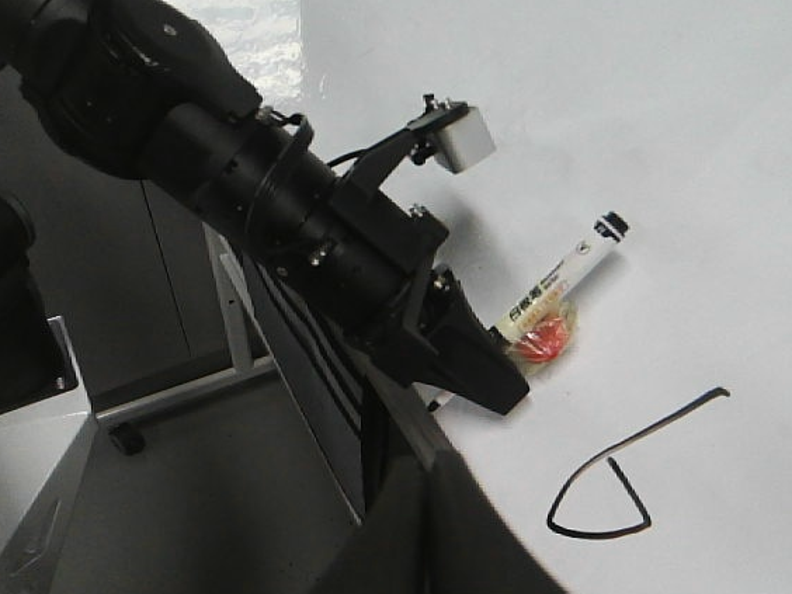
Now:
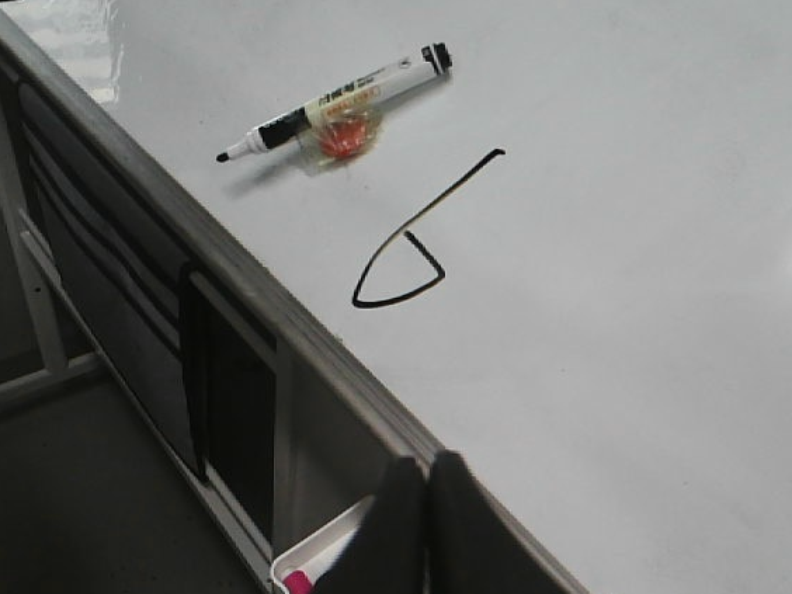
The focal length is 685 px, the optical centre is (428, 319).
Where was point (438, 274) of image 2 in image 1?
[644, 520]
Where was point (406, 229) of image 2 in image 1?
[610, 455]
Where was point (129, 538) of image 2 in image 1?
[299, 535]
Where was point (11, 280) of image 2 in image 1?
[210, 292]
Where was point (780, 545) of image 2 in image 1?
out of view
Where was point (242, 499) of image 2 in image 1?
hidden
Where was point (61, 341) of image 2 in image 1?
[248, 345]
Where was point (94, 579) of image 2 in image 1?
[268, 571]
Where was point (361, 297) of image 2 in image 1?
[557, 519]
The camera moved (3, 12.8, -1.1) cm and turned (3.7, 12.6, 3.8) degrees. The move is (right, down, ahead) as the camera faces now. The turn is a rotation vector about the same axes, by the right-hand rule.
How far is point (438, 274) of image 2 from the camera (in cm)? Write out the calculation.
Same point in image 1: (644, 520)
Lens distortion: small
Corrected for the turn = (644, 520) rotated by (-3.7, -12.6, -3.8) degrees = (503, 549)
Shift in y = 549 − 274 = 275 px
Pixels from centre = 549 − 319 = 230 px
Depth = (focal length × move down − pixels from centre × move ahead) ÷ shift = (685 × 12.8 − 230 × (-1.1)) ÷ 275 = (8768 − (-253)) ÷ 275 = 9021 ÷ 275 = 32.8 cm
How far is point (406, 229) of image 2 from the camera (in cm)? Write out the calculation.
Same point in image 1: (610, 455)
Lens distortion: small
Corrected for the turn = (610, 455) rotated by (-3.7, -12.6, -3.8) degrees = (467, 489)
Shift in y = 489 − 229 = 260 px
Pixels from centre = 489 − 319 = 170 px
Depth = (focal length × move down − pixels from centre × move ahead) ÷ shift = (685 × 12.8 − 170 × (-1.1)) ÷ 260 = (8768 − (-187)) ÷ 260 = 8955 ÷ 260 = 34.4 cm
